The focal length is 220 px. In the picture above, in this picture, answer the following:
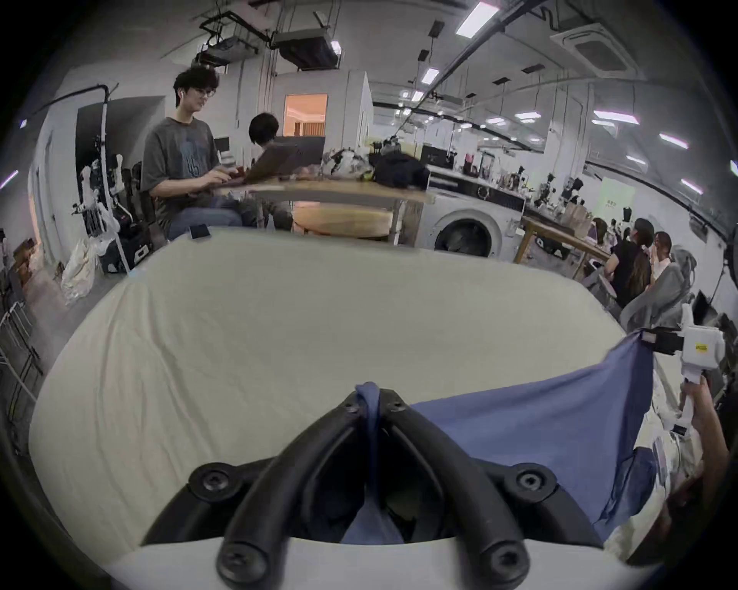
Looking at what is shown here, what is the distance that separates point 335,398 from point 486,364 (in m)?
0.296

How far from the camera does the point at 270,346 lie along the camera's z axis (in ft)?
1.170

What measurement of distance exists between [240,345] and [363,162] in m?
0.937

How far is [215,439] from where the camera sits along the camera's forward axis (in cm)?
20.5

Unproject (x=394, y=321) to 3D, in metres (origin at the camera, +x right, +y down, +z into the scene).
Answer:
(0.053, 0.055, 0.461)

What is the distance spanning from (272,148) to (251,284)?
584 millimetres

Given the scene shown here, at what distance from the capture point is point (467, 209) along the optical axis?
0.996m

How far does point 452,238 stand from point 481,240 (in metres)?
0.190

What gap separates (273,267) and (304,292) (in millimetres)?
150

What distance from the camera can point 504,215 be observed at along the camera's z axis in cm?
99.3

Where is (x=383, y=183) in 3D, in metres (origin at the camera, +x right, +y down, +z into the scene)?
(0.065, -0.507, 0.909)

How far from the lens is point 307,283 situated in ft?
1.743

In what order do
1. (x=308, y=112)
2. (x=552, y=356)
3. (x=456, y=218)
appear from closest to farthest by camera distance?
1. (x=552, y=356)
2. (x=456, y=218)
3. (x=308, y=112)

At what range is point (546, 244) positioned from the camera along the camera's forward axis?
3.040m

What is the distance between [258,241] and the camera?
710 millimetres

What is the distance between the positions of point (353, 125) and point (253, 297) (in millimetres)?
5834

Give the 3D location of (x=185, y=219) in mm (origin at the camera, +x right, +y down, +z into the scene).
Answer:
(-896, -375, 781)

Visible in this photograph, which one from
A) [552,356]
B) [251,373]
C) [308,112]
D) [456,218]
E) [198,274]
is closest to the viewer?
[251,373]

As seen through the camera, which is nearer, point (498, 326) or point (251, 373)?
point (251, 373)

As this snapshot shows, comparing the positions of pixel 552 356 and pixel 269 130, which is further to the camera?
pixel 269 130

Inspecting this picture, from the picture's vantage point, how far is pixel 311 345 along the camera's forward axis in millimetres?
376

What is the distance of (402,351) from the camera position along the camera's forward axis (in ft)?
1.292
